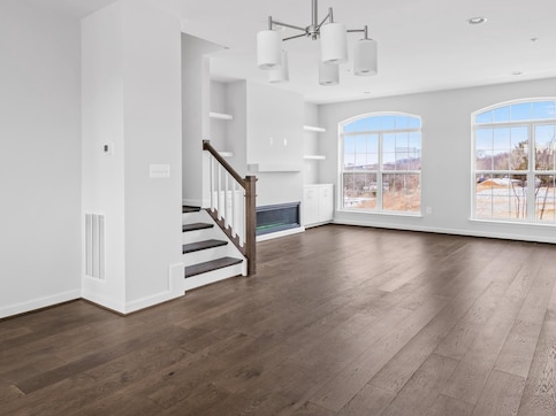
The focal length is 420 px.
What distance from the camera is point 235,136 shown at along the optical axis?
7105 mm

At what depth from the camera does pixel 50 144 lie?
3837mm

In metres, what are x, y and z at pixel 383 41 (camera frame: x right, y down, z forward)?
(1.20, -1.88, 4.74)

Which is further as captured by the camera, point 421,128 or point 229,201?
point 421,128

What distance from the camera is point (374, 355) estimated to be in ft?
8.71

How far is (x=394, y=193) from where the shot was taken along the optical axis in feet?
27.5

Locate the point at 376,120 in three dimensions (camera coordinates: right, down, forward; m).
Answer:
(2.03, -1.80, 8.55)

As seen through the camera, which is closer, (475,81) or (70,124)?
(70,124)

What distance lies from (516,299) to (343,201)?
5523 mm

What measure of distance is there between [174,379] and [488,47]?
4.88 metres

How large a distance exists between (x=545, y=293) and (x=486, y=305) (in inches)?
31.5

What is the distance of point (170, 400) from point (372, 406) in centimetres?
102

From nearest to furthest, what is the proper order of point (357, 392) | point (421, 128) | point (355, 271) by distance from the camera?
point (357, 392), point (355, 271), point (421, 128)

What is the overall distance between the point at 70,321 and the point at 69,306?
0.44m

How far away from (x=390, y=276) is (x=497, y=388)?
8.05ft

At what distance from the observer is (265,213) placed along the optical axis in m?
7.50

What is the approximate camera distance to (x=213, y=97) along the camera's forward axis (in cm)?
699

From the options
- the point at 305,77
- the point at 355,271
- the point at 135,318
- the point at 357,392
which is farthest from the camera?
the point at 305,77

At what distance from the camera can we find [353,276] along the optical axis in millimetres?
4670

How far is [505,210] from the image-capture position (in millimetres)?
7047

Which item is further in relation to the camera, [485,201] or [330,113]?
[330,113]

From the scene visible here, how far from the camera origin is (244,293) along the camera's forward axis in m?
4.12

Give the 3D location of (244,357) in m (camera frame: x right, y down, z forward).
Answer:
(-0.21, 0.95, 2.68)
